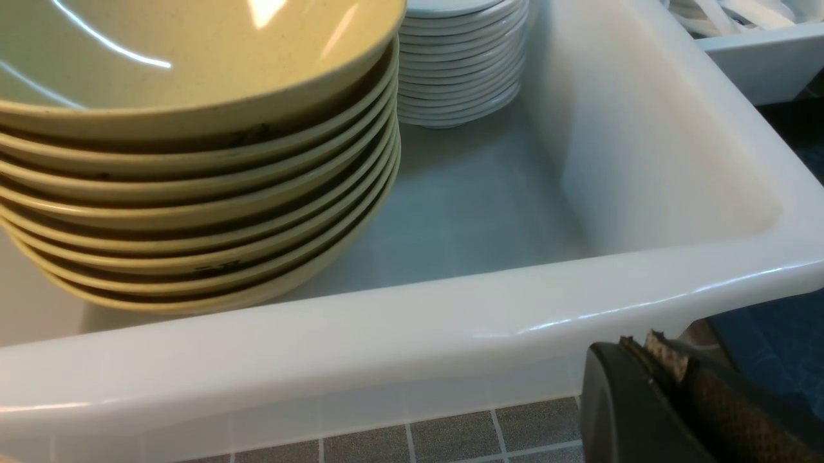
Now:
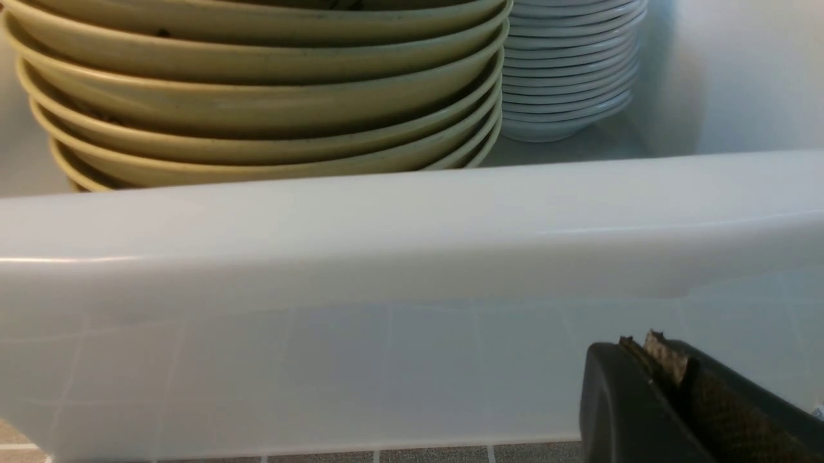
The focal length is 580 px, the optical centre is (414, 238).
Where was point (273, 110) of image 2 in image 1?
[204, 217]
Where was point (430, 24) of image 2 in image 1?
[324, 133]
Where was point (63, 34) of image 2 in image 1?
[17, 178]
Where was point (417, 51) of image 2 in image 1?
[316, 154]
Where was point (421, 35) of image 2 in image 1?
[319, 141]
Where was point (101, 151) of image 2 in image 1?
[61, 251]
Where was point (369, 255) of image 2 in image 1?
[290, 380]
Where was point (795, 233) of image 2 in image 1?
[564, 338]
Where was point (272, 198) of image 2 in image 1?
[217, 336]
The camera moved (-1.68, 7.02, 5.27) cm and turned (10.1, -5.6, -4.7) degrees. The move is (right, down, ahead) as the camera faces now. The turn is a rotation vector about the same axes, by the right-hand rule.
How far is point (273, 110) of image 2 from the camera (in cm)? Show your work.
Match in image 1: (204, 217)
Lens distortion: small
With the camera's turn undone = (204, 217) rotated by (-10.1, 5.6, 4.7) degrees = (263, 304)
Shift in y = 304 - 110 = 194 px
Pixels from centre = 304 - 238 = 66 px
Depth = (focal length * move down - pixels from centre * move ahead) / shift = (580 * 7.02 - 66 * 5.27) / 194 = (4071.6 - 347.82) / 194 = 3723.78 / 194 = 19.2 cm
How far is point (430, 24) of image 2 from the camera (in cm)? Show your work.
Match in image 1: (324, 133)
Lens distortion: small
With the camera's turn undone = (324, 133) rotated by (-10.1, 5.6, 4.7) degrees = (387, 232)
Shift in y = 232 - 24 = 208 px
Pixels from centre = 232 - 238 = -6 px
Depth = (focal length * move down - pixels from centre * move ahead) / shift = (580 * 7.02 - (-6) * 5.27) / 208 = (4071.6 - (-31.62)) / 208 = 4103.22 / 208 = 19.7 cm
